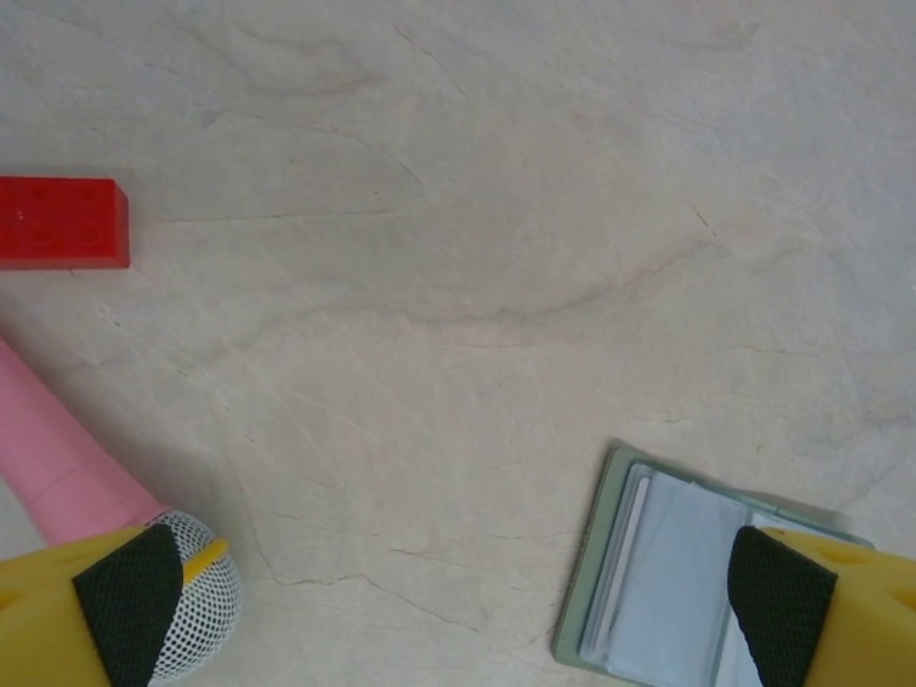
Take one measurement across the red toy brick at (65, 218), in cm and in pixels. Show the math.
Real size ≈ 3.4 cm
Edges: (65, 179), (65, 268)
Size in the image = 268 − 179 = 89 px
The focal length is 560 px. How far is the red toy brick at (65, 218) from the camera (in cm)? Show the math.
Distance from the camera = focal length × real size ÷ size in the image = 560 × 3.4 ÷ 89 = 21.4 cm
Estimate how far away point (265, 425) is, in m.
0.240
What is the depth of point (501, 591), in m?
0.257
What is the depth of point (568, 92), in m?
0.301
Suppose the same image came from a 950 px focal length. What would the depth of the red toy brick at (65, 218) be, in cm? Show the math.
Distance from the camera = focal length × real size ÷ size in the image = 950 × 3.4 ÷ 89 = 36.3 cm
